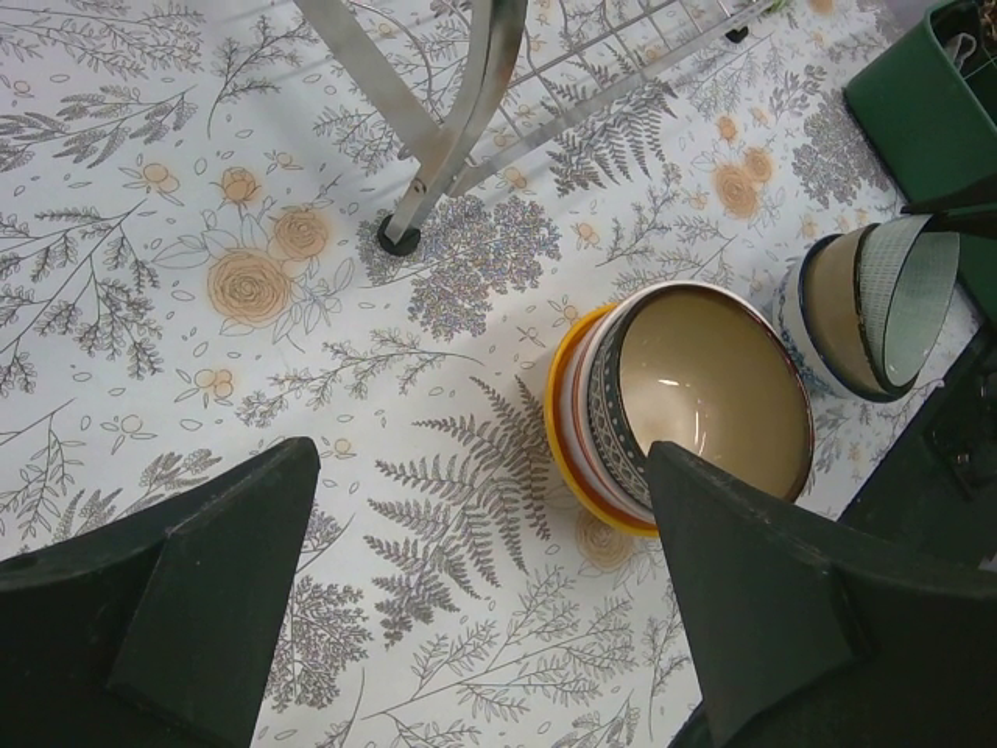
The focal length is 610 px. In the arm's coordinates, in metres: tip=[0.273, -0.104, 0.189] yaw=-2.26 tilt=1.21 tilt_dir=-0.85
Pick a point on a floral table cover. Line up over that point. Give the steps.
Floral table cover: at (206, 307)
Spot straight below the gripper: (344, 508)
Offset right in the picture: about -0.075 m
Offset up in the picture: about 0.092 m
Picture right, in the arm's axes = (cos(yaw), sin(yaw)) = (cos(-2.26), sin(-2.26)) = (-0.636, -0.772)
Picture up, in the arm's axes = (-sin(yaw), cos(yaw)) = (0.772, -0.636)
Move = offset right * picture right + offset up * picture up = -0.075 * (-0.636, -0.772) + 0.092 * (0.772, -0.636) = (0.119, -0.001) m
New position = tip + move = (0.273, -0.104) + (0.119, -0.001) = (0.392, -0.105) m
Distance to move = sqrt(0.119^2 + (-0.001)^2) = 0.119 m
Already lined up (within 0.02 m)? 0.119 >= 0.02, so no
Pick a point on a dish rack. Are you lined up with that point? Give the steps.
Dish rack: at (634, 35)
Spot straight below the gripper: (344, 508)
Offset right in the picture: about 0.190 m
Offset up in the picture: about 0.364 m
Picture right, in the arm's axes = (cos(yaw), sin(yaw)) = (cos(-2.26), sin(-2.26)) = (-0.636, -0.772)
Picture up, in the arm's axes = (-sin(yaw), cos(yaw)) = (0.772, -0.636)
Move = offset right * picture right + offset up * picture up = 0.190 * (-0.636, -0.772) + 0.364 * (0.772, -0.636) = (0.160, -0.378) m
New position = tip + move = (0.273, -0.104) + (0.160, -0.378) = (0.433, -0.482) m
Distance to move = sqrt(0.160^2 + (-0.378)^2) = 0.410 m
Lined up (within 0.02 m)? 0.410 >= 0.02, so no
